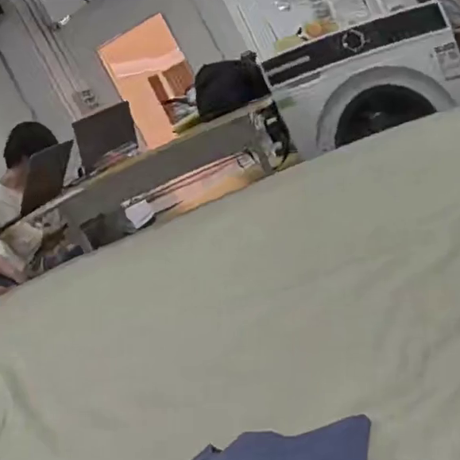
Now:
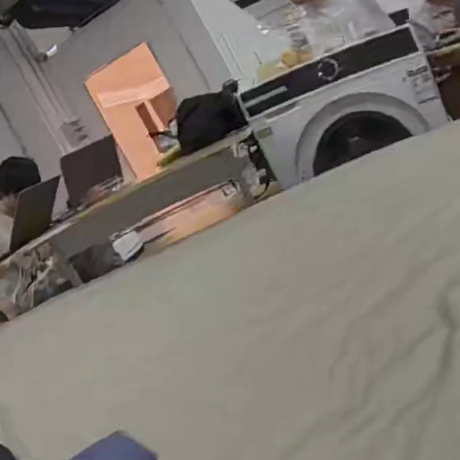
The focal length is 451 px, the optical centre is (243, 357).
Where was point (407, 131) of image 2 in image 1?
[432, 107]
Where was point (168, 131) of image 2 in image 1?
[186, 98]
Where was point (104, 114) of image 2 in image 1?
[117, 84]
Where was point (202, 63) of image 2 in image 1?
[217, 36]
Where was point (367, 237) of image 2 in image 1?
[404, 206]
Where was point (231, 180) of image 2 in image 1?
[248, 151]
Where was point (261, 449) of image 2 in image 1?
[305, 420]
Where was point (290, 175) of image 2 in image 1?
[311, 147]
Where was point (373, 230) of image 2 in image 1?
[410, 199]
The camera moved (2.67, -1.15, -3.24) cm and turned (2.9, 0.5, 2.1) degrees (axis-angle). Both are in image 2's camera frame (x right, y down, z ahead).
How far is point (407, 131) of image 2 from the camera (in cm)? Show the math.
Match in image 1: (432, 107)
Lens distortion: too large to triangulate
Depth by eye ≈ 124.1 cm
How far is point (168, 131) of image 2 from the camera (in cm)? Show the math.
Match in image 1: (186, 98)
Lens distortion: too large to triangulate
Depth by eye ≈ 155.6 cm
